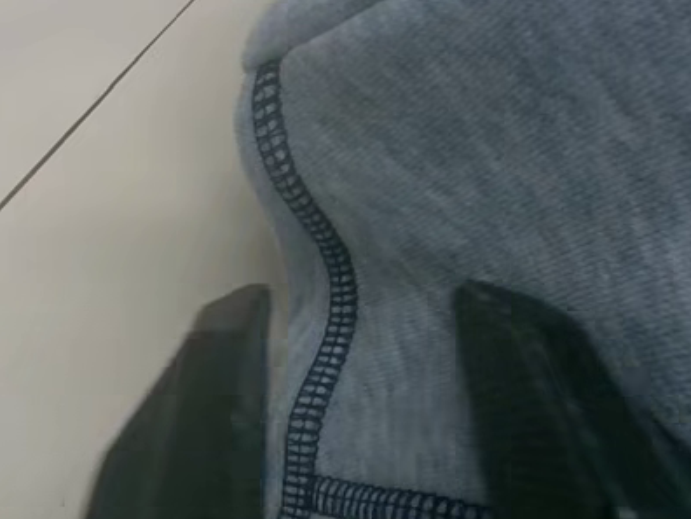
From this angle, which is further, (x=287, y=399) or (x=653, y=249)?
(x=287, y=399)

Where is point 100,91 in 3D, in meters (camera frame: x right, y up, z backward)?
(-0.061, 0.042, -0.166)

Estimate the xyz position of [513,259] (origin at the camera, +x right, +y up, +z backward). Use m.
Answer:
(0.023, 0.000, -0.097)

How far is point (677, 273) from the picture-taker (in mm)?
84

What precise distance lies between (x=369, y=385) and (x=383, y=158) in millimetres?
36

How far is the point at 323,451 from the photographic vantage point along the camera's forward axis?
0.113 m

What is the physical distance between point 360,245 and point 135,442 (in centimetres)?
5.6

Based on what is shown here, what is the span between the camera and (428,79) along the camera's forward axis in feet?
0.314

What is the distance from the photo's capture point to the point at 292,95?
10.8cm

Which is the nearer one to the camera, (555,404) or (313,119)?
(555,404)

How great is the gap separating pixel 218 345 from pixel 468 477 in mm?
39

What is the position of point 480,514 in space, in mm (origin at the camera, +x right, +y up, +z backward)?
(17, -33, -90)

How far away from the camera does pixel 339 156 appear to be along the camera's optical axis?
0.108 meters

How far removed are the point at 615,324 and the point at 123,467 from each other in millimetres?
59

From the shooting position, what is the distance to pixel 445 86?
9.5cm

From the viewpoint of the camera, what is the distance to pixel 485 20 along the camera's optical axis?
0.290 ft

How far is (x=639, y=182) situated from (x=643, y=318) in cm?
1.6

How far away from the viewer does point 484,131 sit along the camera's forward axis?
0.095m

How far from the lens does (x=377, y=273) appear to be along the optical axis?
0.114 meters

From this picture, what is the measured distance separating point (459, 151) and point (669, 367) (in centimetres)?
3.8

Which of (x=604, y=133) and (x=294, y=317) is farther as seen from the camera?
(x=294, y=317)
